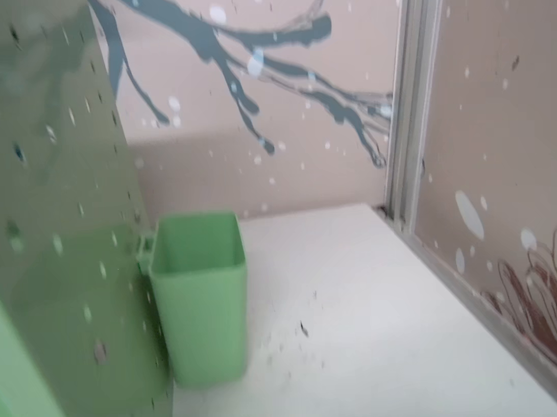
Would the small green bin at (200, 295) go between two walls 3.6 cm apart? No.
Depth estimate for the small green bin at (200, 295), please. 21.5 cm, roughly.
